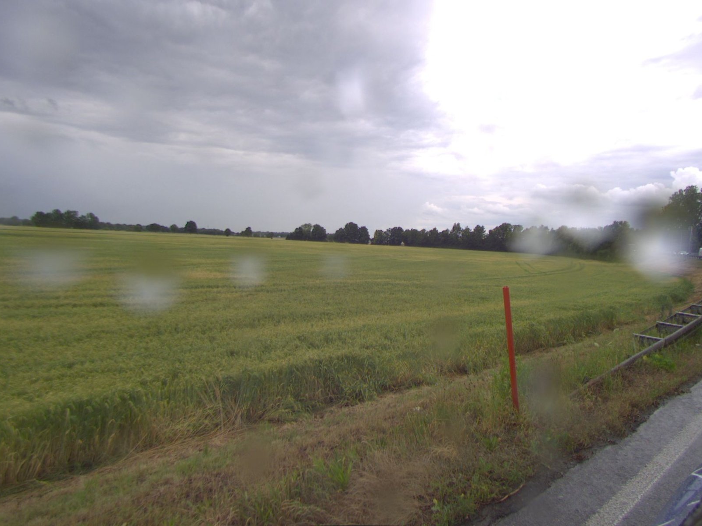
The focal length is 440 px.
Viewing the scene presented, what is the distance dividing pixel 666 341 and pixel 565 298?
15625 mm

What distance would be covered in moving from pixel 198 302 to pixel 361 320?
6.00 meters

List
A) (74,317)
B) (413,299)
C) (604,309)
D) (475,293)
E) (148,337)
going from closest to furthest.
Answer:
(148,337), (74,317), (604,309), (413,299), (475,293)

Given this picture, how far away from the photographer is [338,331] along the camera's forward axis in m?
11.0

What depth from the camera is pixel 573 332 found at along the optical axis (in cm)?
1325

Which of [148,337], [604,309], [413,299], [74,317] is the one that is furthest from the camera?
[413,299]

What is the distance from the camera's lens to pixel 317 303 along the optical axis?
1576cm

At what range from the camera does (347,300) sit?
57.1ft

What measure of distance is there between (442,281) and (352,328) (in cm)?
2003

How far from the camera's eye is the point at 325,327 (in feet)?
36.2

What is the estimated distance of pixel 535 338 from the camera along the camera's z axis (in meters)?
11.5

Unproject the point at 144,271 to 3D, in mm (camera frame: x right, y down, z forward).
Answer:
(-12474, 497, 26451)

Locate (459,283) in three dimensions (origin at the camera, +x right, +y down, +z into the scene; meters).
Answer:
(6.91, 1.28, 27.68)

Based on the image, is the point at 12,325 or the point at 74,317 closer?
the point at 12,325

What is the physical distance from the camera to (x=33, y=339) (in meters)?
8.67

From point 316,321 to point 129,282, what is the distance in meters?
11.7

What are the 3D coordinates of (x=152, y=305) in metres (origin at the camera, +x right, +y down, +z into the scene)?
(-6.38, 1.31, 14.11)

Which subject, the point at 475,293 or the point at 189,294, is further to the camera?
the point at 475,293

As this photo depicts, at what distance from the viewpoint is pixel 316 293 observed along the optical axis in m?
19.4

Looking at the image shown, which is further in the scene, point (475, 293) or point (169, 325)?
point (475, 293)

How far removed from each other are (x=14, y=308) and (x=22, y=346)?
5.59m

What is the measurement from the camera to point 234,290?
753 inches

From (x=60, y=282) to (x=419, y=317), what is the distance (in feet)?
50.0
